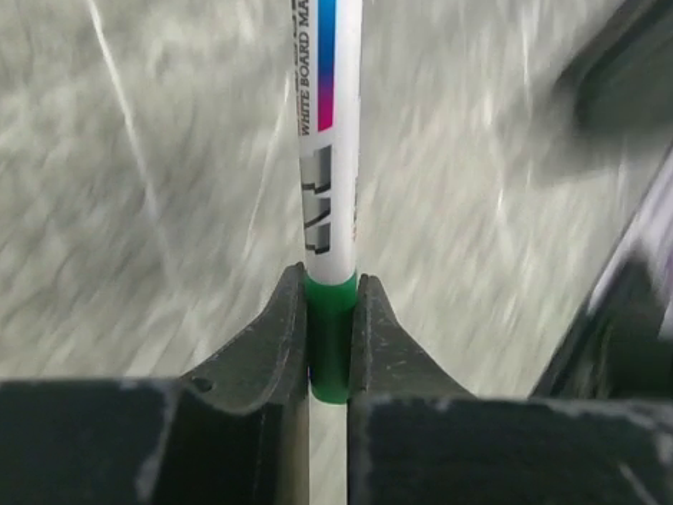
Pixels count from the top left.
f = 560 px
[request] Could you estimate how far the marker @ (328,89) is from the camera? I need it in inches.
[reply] around 3.3 inches
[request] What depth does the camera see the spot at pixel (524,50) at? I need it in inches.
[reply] around 15.4 inches
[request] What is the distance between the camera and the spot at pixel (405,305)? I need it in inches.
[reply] around 12.7 inches
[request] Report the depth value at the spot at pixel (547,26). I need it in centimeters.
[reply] around 40.7 centimeters
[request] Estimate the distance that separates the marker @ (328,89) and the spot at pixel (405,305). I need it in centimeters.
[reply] around 24.8 centimeters
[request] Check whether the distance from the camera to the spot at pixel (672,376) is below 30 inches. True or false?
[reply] true
